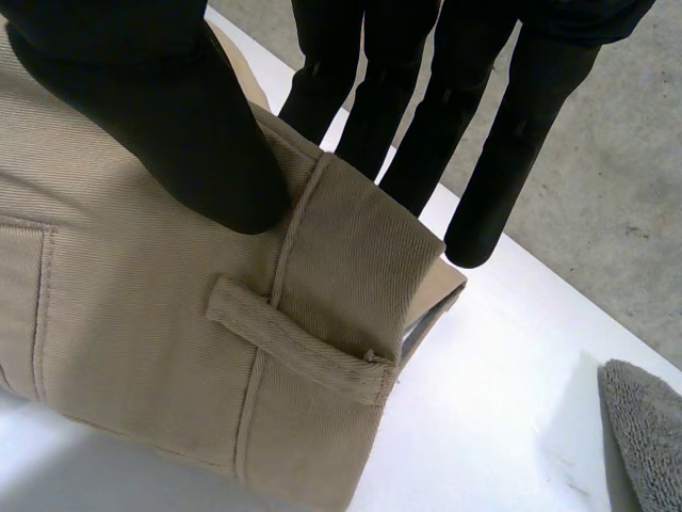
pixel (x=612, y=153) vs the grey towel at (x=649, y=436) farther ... Pixel (x=612, y=153)
